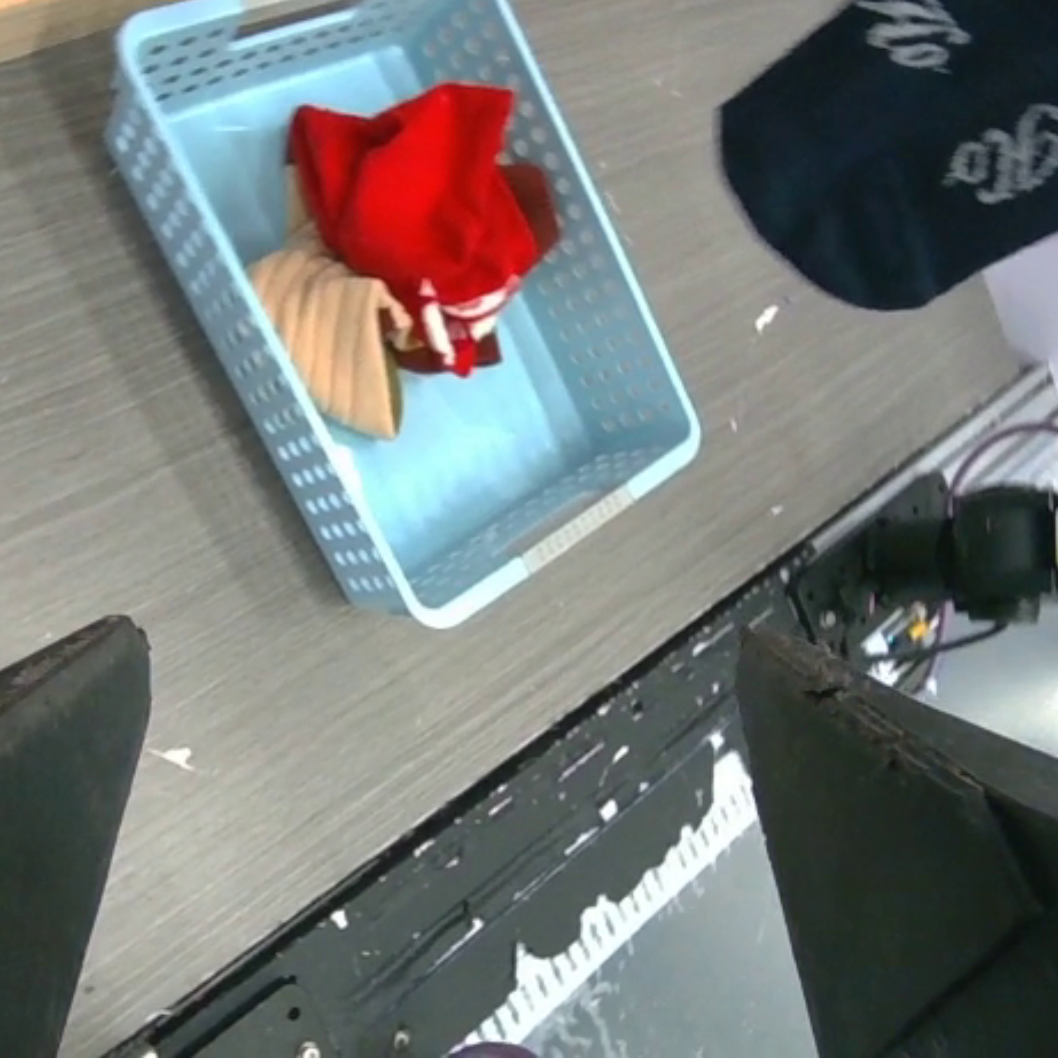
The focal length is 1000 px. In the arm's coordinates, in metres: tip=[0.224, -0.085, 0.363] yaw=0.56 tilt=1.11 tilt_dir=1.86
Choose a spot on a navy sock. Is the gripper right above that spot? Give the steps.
Navy sock: at (1010, 83)
Spot straight below the gripper: (76, 664)
Offset right in the image ≈ 0.120 m
Offset up in the image ≈ 0.115 m
Image right, in the arm's axes = (cos(yaw), sin(yaw)) = (cos(0.56), sin(0.56)) = (0.847, 0.531)
Image up, in the arm's axes = (-sin(yaw), cos(yaw)) = (-0.531, 0.847)
Move = offset right × image right + offset up × image up = 0.120 × (0.847, 0.531) + 0.115 × (-0.531, 0.847) = (0.041, 0.161) m
Target = tip + move = (0.224, -0.085) + (0.041, 0.161) = (0.265, 0.076) m
Distance to move = √(0.041² + 0.161²) = 0.166 m
Lined up (within 0.02 m)? 0.166 ≥ 0.02, so no
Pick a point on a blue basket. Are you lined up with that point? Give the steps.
Blue basket: at (444, 508)
Spot straight below the gripper: (76, 664)
Offset right in the image ≈ 0.190 m
Offset up in the image ≈ 0.089 m
Image right, in the arm's axes = (cos(yaw), sin(yaw)) = (cos(0.56), sin(0.56)) = (0.847, 0.531)
Image up, in the arm's axes = (-sin(yaw), cos(yaw)) = (-0.531, 0.847)
Move = offset right × image right + offset up × image up = 0.190 × (0.847, 0.531) + 0.089 × (-0.531, 0.847) = (0.114, 0.176) m
Target = tip + move = (0.224, -0.085) + (0.114, 0.176) = (0.338, 0.091) m
Distance to move = √(0.114² + 0.176²) = 0.210 m
Lined up (within 0.02 m)? 0.210 ≥ 0.02, so no
